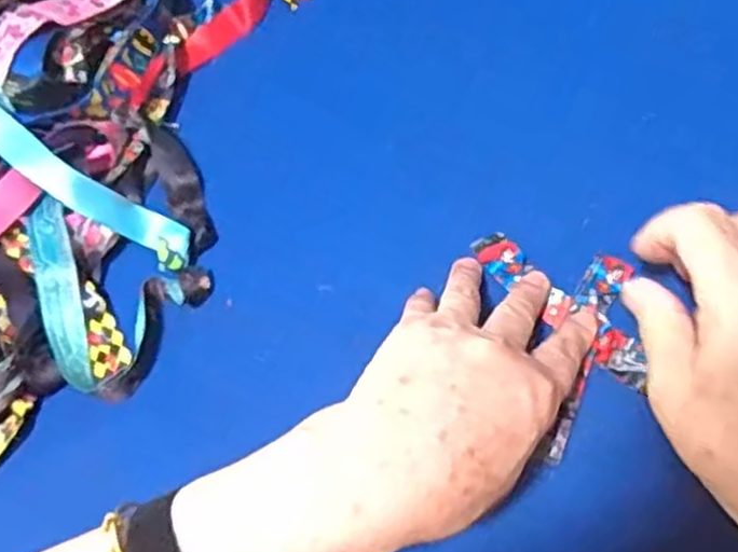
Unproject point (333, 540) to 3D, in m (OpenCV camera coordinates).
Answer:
(-0.012, 0.097, 0.297)

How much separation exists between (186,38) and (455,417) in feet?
1.136

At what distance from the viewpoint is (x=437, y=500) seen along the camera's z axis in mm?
303

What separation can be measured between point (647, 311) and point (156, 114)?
321 mm

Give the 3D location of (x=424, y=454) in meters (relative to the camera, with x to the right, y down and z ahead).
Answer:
(0.021, 0.068, 0.307)

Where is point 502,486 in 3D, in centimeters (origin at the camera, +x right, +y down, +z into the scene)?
(5.3, 8.4, 31.9)

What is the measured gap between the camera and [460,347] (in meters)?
0.338

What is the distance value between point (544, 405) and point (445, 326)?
5.5cm

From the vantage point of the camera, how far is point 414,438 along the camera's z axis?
1.015 ft

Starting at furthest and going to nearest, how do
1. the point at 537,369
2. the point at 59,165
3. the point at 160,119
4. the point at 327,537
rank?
1. the point at 160,119
2. the point at 59,165
3. the point at 537,369
4. the point at 327,537

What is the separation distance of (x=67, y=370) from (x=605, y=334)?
0.284 metres

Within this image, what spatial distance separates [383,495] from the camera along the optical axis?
300 millimetres

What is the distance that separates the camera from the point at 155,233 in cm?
46.3

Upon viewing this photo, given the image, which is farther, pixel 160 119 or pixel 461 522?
pixel 160 119

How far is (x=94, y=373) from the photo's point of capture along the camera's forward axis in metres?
0.444

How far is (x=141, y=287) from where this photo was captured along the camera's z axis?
1.484 ft

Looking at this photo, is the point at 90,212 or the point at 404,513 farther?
the point at 90,212

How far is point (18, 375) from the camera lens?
1.406ft

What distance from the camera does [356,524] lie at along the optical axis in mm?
298

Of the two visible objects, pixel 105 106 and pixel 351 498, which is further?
pixel 105 106

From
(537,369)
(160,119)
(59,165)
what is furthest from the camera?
(160,119)

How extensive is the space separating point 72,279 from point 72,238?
25 millimetres

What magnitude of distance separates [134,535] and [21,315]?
0.175m
